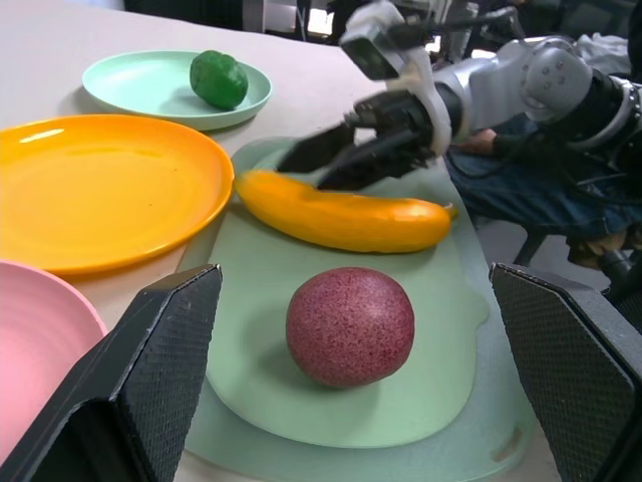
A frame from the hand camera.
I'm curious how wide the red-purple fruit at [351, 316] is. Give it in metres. Just about 0.059 metres.
